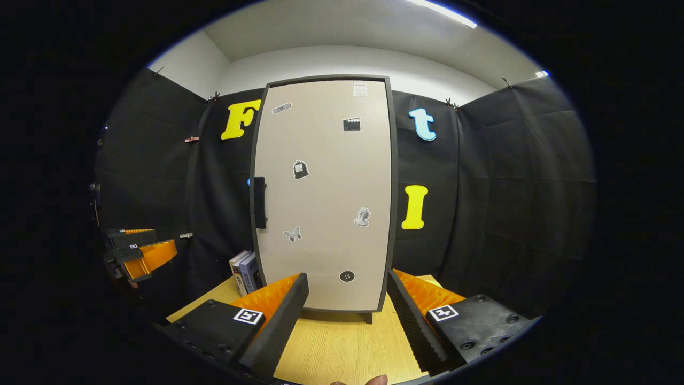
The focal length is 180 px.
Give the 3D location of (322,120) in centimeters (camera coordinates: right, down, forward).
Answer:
(-5.5, -22.9, 40.8)

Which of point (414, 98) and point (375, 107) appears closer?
point (375, 107)

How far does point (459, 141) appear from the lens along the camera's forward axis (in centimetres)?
92.3

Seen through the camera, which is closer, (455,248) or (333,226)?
(333,226)

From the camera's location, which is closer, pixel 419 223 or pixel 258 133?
pixel 258 133

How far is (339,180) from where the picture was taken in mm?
412

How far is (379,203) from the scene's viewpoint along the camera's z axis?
408mm

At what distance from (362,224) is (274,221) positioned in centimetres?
23.0

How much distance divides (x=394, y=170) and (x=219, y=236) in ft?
3.555

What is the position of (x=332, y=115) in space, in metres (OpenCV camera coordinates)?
(-0.028, -0.241, 0.404)

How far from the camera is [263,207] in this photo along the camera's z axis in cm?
40.9

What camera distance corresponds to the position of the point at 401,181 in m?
0.916

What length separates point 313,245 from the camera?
426 mm

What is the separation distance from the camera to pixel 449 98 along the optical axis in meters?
0.892

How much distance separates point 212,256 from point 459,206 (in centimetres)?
168.0

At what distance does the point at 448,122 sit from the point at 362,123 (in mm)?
903

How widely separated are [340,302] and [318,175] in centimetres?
43.4

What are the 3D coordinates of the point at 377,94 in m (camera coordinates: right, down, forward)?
(0.093, -0.317, 0.386)

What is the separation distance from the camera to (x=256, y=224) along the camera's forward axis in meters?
0.418

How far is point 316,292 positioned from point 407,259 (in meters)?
0.739

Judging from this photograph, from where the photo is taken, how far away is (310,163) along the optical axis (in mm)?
416
